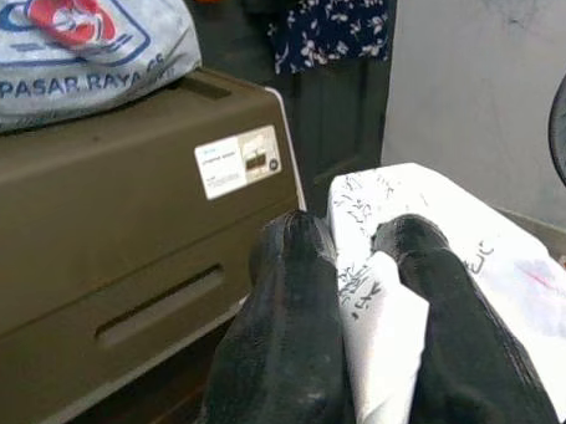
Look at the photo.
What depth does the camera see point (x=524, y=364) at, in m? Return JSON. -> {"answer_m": 0.059}
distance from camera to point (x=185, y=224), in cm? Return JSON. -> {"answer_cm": 48.2}
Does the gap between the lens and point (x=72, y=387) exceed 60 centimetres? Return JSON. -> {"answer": false}
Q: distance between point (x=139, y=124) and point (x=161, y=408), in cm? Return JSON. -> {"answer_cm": 31.0}
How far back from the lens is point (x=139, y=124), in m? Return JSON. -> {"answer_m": 0.473}
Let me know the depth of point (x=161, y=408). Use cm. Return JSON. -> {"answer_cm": 56.3}
